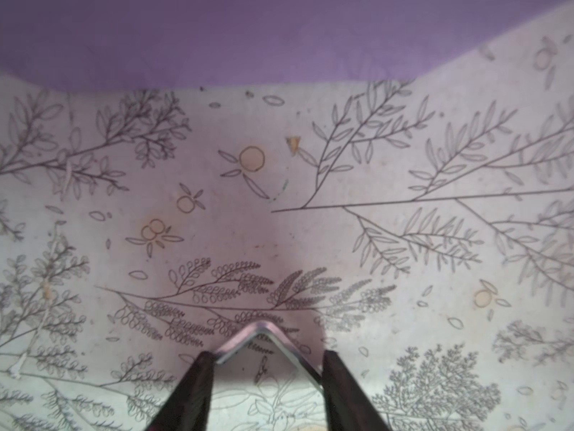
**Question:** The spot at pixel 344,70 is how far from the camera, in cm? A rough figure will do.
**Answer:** 8

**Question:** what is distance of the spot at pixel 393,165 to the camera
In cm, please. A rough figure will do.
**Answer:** 9

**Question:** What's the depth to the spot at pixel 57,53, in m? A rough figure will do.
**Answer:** 0.07

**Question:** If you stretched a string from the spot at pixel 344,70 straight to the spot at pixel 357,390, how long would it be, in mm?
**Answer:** 94

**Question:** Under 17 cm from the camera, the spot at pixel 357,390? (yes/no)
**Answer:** yes

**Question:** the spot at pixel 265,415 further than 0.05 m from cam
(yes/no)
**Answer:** yes

